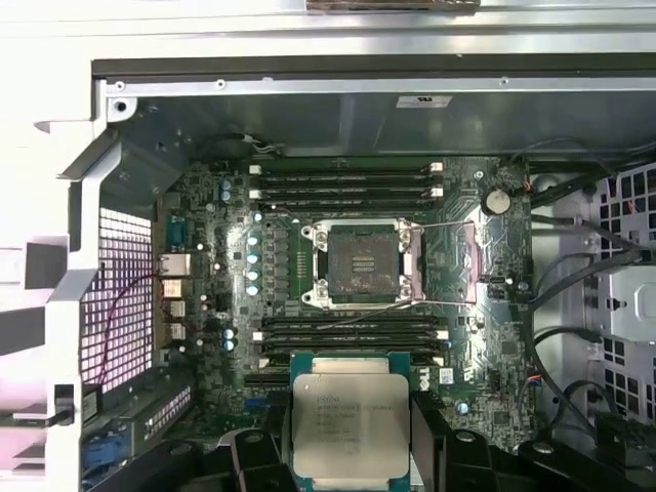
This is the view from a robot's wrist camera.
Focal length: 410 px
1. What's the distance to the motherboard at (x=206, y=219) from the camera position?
About 34.6 centimeters
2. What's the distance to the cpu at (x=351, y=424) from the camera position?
About 14.6 centimeters
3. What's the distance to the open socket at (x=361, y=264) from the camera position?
About 34.1 centimeters
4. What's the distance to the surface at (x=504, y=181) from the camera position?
About 34.5 centimeters
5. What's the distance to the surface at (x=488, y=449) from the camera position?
About 10.3 centimeters
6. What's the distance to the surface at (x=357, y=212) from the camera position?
About 34.4 centimeters
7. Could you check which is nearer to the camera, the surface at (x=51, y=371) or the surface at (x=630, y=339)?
The surface at (x=51, y=371)
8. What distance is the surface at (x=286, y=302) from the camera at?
About 34.2 centimeters
